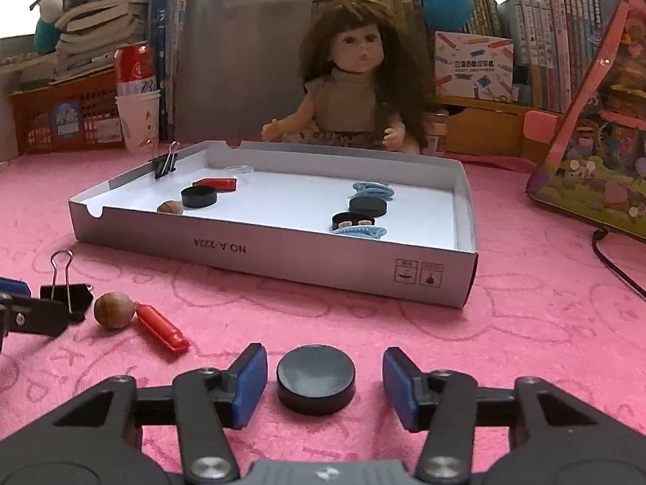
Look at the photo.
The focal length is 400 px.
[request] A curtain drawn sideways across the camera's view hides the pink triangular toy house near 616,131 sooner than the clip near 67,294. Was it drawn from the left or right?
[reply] Right.
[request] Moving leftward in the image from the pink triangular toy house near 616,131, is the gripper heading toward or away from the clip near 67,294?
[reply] Toward.
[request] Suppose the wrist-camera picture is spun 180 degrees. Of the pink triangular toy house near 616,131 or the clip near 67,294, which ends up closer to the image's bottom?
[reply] The pink triangular toy house.
